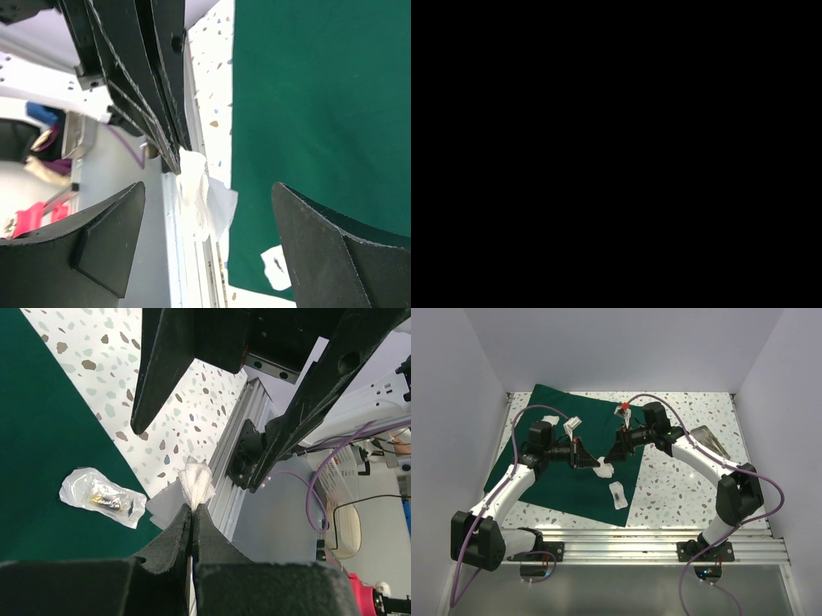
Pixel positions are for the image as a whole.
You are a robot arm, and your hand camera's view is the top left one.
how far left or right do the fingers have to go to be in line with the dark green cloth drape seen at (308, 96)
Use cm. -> right 13.9 centimeters
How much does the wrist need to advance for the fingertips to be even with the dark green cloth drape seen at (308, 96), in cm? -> 21.1 centimeters
